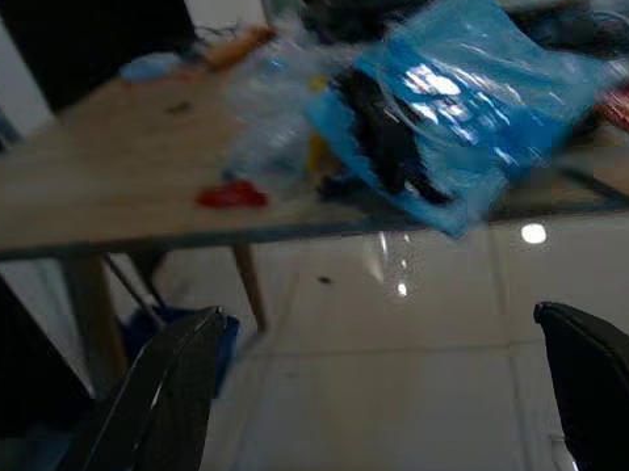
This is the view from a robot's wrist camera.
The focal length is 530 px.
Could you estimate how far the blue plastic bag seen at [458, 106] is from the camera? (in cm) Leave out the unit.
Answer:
36.1
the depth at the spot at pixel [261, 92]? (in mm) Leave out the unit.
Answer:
467
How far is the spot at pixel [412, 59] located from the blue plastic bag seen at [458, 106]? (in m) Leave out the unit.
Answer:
0.062
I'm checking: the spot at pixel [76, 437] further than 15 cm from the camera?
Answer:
no
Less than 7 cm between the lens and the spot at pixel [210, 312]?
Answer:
no
